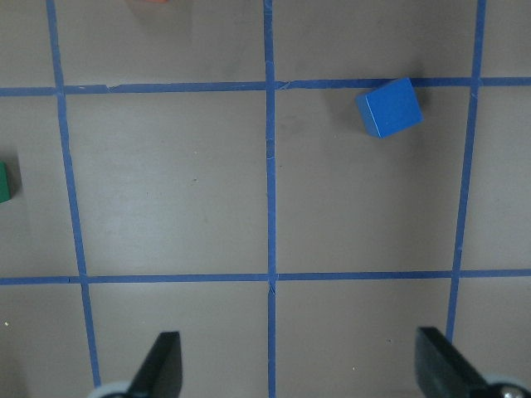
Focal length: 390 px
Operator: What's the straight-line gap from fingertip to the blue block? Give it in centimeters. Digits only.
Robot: 30.9
